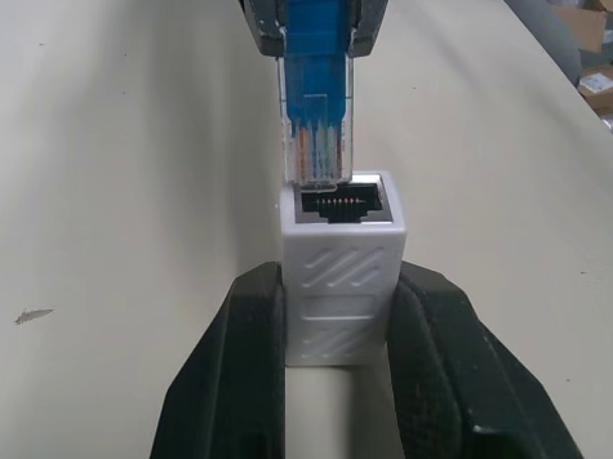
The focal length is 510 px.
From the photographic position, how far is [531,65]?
0.666 feet

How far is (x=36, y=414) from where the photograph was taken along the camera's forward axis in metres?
0.088

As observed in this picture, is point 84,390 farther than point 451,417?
Yes

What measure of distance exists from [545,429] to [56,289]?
0.093 meters

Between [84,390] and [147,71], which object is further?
[147,71]

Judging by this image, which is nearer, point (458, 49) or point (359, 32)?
point (359, 32)

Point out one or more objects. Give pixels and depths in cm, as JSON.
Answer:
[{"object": "white coupler", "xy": [338, 266], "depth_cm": 8.2}]

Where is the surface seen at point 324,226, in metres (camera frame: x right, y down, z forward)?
(0.003, 0.000, 0.078)

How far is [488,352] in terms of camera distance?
2.64 inches

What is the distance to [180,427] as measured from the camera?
0.198ft

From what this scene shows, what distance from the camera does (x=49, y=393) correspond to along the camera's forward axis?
0.091 meters

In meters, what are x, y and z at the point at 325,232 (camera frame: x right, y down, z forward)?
(0.003, 0.000, 0.078)

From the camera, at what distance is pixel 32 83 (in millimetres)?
157

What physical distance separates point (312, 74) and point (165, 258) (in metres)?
0.058

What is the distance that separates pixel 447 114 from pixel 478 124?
1.1 centimetres

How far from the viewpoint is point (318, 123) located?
79 millimetres

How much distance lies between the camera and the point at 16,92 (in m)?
0.153
